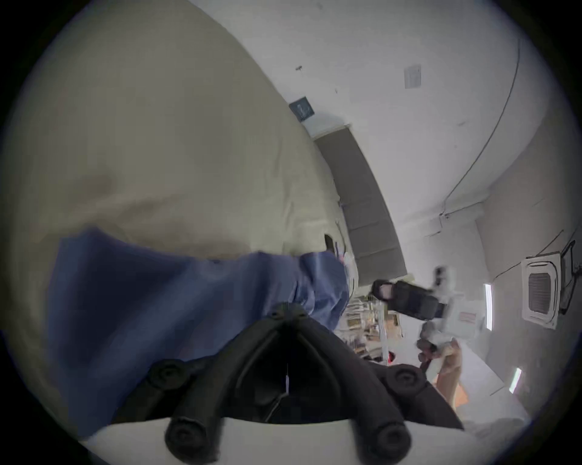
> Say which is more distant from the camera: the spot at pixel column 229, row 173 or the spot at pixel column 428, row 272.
spot at pixel column 428, row 272
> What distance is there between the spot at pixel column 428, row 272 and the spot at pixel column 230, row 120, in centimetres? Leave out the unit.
532.8
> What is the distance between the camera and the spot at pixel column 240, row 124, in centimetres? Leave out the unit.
25.3
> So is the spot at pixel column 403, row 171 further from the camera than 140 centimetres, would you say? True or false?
true
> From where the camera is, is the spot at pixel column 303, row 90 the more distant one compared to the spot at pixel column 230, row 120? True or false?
true
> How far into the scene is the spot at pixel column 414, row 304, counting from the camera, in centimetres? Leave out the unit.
21.0
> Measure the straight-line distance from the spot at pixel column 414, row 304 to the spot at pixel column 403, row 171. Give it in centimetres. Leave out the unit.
237.8
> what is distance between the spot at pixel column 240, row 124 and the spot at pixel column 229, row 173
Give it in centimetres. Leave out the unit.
12.8
